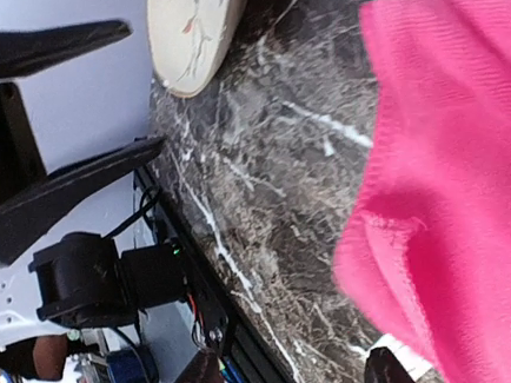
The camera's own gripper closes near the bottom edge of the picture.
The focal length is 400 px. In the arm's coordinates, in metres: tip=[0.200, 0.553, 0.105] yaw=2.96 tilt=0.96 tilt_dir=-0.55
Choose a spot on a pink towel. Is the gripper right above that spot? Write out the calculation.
Pink towel: pixel (510, 243)
Going straight down, the gripper lands at: (453, 284)
Gap right in the image ≈ 0.020 m
Gap up in the image ≈ 0.020 m
Image right, in the arm's axes = (cos(yaw), sin(yaw)) = (cos(2.96), sin(2.96)) = (-0.984, 0.181)
Image up, in the arm's axes = (-sin(yaw), cos(yaw)) = (-0.181, -0.984)
Move = gap right × image right + gap up × image up = 0.020 × (-0.984, 0.181) + 0.020 × (-0.181, -0.984) = (-0.023, -0.016) m
Target = tip + move = (0.200, 0.553) + (-0.023, -0.016) = (0.177, 0.537) m
Length of the move = √((-0.023)² + (-0.016)²) = 0.028 m
Lined up (within 0.02 m)? 0.028 ≥ 0.02, so no
